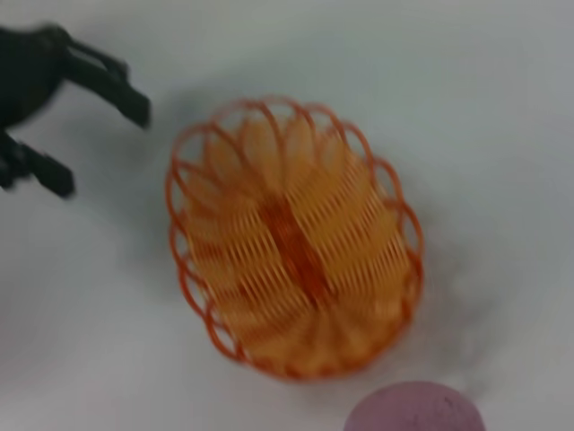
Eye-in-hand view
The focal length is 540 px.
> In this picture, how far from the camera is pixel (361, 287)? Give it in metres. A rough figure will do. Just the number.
0.30
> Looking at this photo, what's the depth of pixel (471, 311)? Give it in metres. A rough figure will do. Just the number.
0.29
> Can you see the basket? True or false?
true
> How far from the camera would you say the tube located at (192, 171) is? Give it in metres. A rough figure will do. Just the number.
no tube in this image
